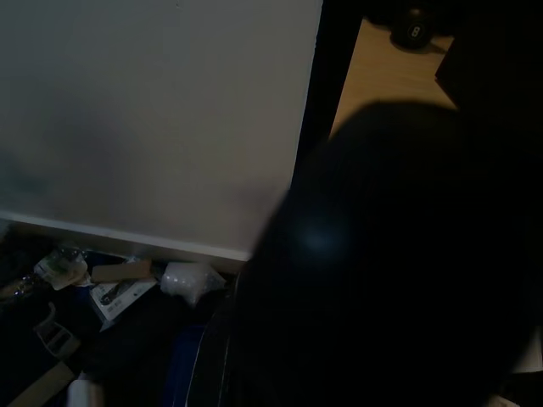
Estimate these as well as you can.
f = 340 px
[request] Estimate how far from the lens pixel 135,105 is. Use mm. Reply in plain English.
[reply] The distance between the lens and pixel 135,105 is 380 millimetres.
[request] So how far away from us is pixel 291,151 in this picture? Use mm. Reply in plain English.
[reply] The distance from the camera to pixel 291,151 is 398 millimetres.
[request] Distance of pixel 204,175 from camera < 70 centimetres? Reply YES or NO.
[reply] YES.
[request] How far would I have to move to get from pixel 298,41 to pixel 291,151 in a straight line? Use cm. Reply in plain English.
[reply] The segment joining pixel 298,41 and pixel 291,151 has a length of 13 centimetres.
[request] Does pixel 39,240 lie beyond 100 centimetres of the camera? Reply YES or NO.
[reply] NO.
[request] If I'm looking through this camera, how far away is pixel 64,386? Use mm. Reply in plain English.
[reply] From where the picture was taken, pixel 64,386 is about 574 millimetres away.
